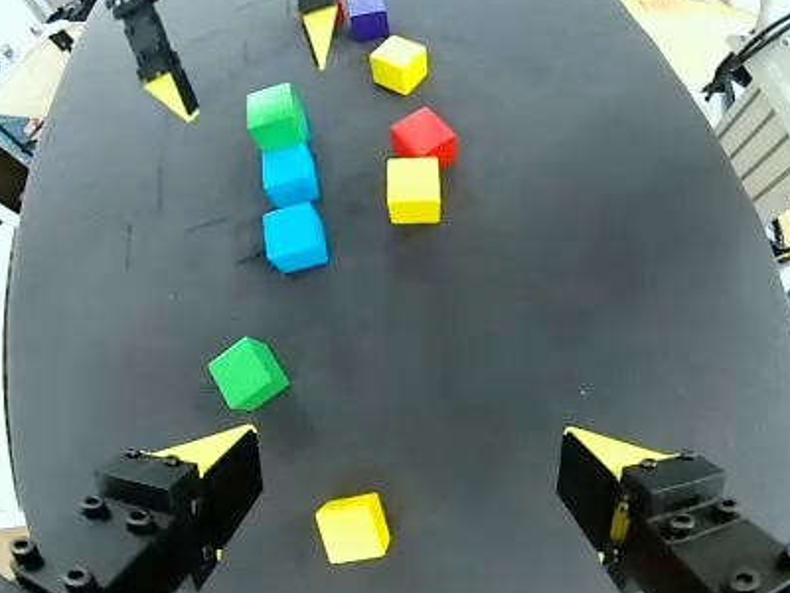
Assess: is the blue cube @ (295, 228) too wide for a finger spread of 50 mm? nope
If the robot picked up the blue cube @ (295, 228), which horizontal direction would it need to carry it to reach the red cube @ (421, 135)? right
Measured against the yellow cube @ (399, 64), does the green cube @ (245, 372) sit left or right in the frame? left
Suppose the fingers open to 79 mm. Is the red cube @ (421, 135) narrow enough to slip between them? yep
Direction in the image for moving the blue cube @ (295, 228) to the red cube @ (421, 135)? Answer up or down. up
